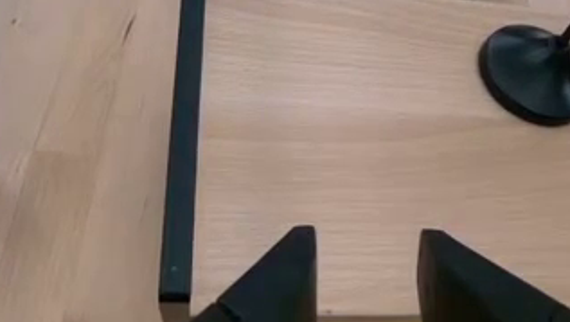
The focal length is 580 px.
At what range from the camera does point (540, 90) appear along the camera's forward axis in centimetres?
31.5

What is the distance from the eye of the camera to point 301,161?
276 mm

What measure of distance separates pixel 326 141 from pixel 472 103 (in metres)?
0.089

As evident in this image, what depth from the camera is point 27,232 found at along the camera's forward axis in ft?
1.266

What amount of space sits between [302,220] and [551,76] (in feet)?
0.564

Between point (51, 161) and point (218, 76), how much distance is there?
18.2 centimetres

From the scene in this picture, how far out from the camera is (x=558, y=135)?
1.006ft

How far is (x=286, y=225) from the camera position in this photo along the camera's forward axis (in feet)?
0.846

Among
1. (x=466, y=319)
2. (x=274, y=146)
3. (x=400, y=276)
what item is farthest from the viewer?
(x=274, y=146)

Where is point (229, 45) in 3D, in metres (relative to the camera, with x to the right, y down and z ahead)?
(-0.028, -0.060, 0.303)

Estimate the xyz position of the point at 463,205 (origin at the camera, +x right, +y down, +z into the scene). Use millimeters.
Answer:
(86, 22, 277)

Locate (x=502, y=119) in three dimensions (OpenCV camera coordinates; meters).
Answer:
(0.118, -0.022, 0.308)

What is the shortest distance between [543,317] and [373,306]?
0.597ft

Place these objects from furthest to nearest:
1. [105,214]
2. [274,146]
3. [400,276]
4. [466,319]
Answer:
1. [105,214]
2. [274,146]
3. [400,276]
4. [466,319]

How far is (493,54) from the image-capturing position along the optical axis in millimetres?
324

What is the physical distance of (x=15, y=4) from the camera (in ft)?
1.563

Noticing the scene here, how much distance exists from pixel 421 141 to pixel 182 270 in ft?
0.473

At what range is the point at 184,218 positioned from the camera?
0.716 ft

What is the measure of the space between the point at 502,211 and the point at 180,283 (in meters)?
0.162

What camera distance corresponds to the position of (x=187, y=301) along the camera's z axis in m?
0.205

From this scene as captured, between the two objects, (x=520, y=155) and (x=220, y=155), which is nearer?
(x=220, y=155)

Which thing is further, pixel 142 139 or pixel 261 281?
pixel 142 139

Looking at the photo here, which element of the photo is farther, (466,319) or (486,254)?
(486,254)
